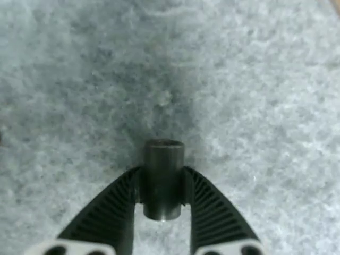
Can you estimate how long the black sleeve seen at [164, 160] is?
Around 0.038 meters.
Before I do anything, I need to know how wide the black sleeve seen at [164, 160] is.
Around 0.021 meters.
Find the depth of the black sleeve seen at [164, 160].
Around 0.108 meters.
